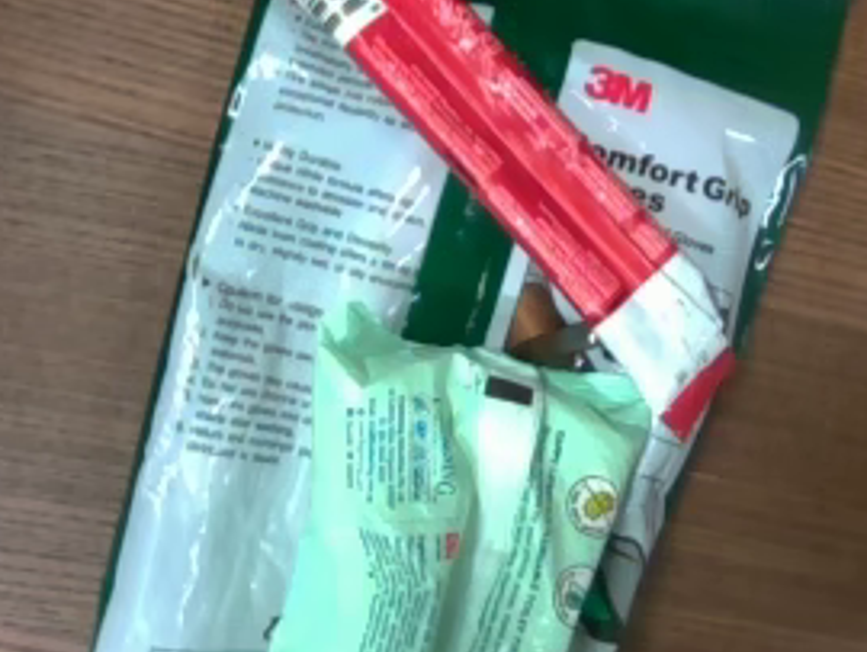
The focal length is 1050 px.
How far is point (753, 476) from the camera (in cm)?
26.6
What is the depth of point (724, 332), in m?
0.236
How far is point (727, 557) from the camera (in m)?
0.265
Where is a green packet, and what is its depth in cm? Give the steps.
Position in the image: (476, 448)
Edges: (301, 552), (574, 610)
Apparent size = √((574 - 301)² + (610 - 552)²) = 279 px
Actual size ≈ 5.8 cm
Depth = focal length · actual size / apparent size = 1050 · 5.8 / 279 = 21.8 cm
